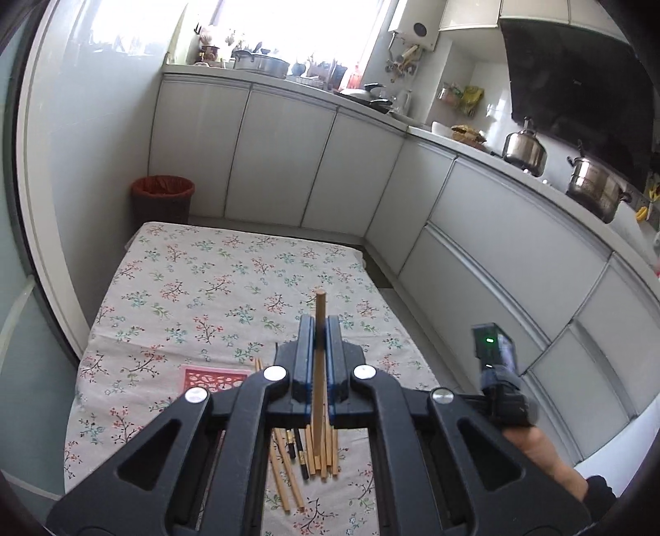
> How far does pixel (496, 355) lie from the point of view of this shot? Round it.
~19 cm
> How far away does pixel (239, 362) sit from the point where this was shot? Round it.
~35 cm
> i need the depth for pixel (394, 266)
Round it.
~122 cm
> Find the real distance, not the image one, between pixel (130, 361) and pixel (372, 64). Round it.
~193 cm
